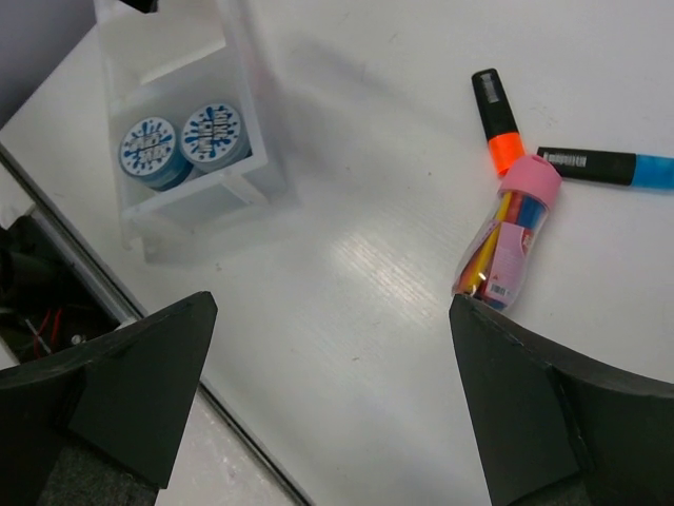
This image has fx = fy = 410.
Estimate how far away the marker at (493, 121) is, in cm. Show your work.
Actual size ≈ 2.6 cm
Edge pixels: (483, 125), (513, 116)
Size in pixels = √((513 − 483)² + (125 − 116)²) = 31 px
Depth = focal length × actual size / size in pixels = 410 × 2.6 / 31 = 34.4 cm
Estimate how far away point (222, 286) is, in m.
0.402
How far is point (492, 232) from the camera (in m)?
0.316
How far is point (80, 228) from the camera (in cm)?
46.5
